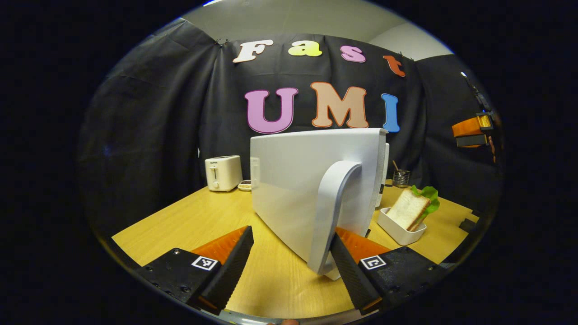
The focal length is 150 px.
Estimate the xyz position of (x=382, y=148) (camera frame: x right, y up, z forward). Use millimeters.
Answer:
(78, 16, 101)

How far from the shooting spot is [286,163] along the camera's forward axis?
213 mm

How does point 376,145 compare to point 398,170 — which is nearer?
point 376,145

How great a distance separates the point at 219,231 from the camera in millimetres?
284

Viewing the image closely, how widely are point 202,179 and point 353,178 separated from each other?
927 millimetres

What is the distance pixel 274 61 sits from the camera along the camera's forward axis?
0.702 meters

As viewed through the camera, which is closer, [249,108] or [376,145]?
[376,145]

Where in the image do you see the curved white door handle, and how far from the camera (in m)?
[332,216], 0.111 m

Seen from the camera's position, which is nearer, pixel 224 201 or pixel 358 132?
pixel 358 132

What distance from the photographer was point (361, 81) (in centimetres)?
66.4

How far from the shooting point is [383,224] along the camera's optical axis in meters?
0.279

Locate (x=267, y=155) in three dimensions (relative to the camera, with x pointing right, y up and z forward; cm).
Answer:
(-4.1, 2.1, 27.5)

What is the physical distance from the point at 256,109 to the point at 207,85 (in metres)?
0.460

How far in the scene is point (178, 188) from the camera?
0.589 metres

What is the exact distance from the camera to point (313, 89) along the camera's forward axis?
0.687m

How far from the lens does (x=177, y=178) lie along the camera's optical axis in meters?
0.588

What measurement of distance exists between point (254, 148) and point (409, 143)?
98.3 centimetres

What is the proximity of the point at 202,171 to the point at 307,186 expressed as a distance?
0.846 meters
